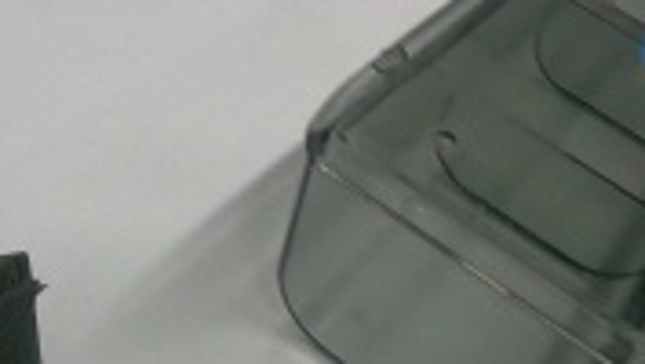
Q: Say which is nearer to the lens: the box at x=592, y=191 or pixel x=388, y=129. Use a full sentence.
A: Of the two, the box at x=592, y=191 and pixel x=388, y=129, the one nearest the camera is pixel x=388, y=129.
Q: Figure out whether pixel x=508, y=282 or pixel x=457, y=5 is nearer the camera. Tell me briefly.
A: Depth-wise, of pixel x=457, y=5 and pixel x=508, y=282, the nearer is pixel x=508, y=282.
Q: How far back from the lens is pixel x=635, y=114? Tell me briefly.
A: Along the camera's viewing axis, pixel x=635, y=114 is 22.9 cm out.
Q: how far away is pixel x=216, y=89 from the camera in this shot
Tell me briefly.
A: The distance from the camera to pixel x=216, y=89 is 20.1 cm.
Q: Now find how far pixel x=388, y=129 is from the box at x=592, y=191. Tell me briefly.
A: From the box at x=592, y=191 to pixel x=388, y=129 it is 8.1 cm.
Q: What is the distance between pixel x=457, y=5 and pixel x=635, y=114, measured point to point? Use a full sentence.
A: A straight line from pixel x=457, y=5 to pixel x=635, y=114 would be 9.0 cm long.
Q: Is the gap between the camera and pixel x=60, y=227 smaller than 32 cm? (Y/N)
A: Y
